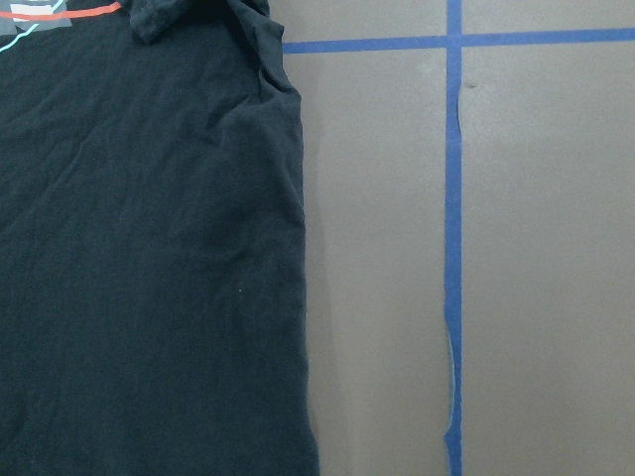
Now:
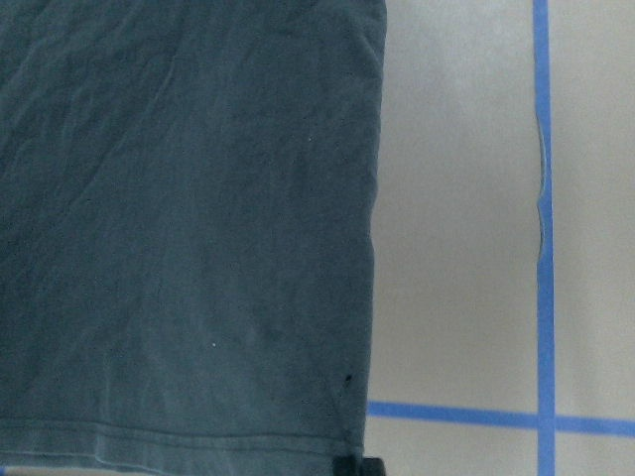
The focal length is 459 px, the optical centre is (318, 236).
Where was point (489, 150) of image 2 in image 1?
[389, 360]
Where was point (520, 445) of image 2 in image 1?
out of view
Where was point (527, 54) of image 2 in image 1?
[437, 246]
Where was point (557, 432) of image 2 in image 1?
out of view
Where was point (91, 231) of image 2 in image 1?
out of view
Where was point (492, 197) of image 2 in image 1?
[390, 423]
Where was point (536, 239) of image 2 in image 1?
out of view
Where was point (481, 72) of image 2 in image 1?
[385, 264]
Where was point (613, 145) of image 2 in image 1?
[535, 367]
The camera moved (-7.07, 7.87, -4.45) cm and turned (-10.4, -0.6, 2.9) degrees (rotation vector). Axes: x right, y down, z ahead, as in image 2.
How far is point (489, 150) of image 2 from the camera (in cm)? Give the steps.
Same point in image 1: (389, 360)
Lens distortion: small
With the camera's turn undone = (389, 360) rotated by (10.4, 0.6, -2.9) degrees = (396, 270)
Shift in y = 270 - 150 = 120 px
Pixels from centre = 270 - 236 = 34 px
Depth = (focal length * move down - pixels from centre * move ahead) / shift = (459 * 7.87 - 34 * (-4.45)) / 120 = (3612.33 - (-151.3)) / 120 = 3763.63 / 120 = 31.4 cm
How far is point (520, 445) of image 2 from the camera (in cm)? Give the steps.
Same point in image 1: out of view, so can't triangulate
Depth ≈ 28.3 cm
